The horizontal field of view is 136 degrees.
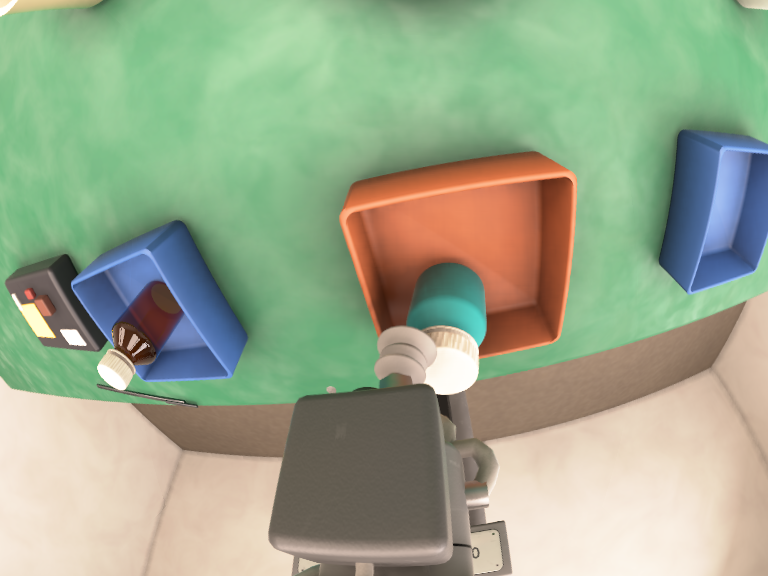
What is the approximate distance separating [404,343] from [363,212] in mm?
72

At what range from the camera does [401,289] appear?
18.6 centimetres

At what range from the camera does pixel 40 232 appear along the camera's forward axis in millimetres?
161

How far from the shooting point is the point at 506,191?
15.0 centimetres

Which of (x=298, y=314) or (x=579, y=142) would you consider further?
(x=298, y=314)

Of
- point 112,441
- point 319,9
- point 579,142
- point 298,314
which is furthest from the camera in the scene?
point 112,441

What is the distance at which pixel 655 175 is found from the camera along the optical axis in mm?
139

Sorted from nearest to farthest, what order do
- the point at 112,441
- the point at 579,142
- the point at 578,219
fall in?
the point at 579,142, the point at 578,219, the point at 112,441

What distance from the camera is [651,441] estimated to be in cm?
141.3

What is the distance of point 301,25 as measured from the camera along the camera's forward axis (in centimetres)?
10.7

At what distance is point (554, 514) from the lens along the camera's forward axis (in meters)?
1.326

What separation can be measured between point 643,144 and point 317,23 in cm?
18.2

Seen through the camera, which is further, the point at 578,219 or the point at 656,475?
the point at 656,475

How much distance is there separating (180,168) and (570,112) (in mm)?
207

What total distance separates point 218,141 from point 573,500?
2.129 m

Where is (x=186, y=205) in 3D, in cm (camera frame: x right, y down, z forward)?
(-11.4, -4.8, 15.8)

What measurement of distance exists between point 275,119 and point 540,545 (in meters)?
2.034

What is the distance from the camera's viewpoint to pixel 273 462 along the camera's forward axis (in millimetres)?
2032

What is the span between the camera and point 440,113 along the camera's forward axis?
0.132 meters

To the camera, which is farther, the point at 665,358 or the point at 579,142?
the point at 665,358

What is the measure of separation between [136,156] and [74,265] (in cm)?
13.6

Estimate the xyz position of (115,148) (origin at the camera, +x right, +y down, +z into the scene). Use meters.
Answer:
(-0.161, -0.084, 0.133)

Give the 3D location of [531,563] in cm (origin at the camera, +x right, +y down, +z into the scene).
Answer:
(78.2, 146.1, 114.0)
